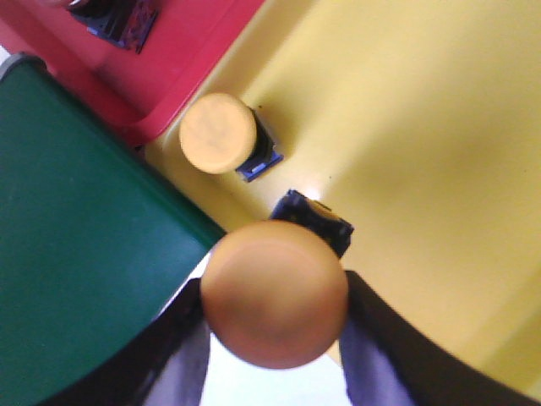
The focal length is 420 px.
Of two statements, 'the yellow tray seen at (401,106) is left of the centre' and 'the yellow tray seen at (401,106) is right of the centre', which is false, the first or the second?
the first

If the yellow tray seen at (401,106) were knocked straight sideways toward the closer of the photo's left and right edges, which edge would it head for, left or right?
right

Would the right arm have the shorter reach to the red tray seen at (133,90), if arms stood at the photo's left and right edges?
no

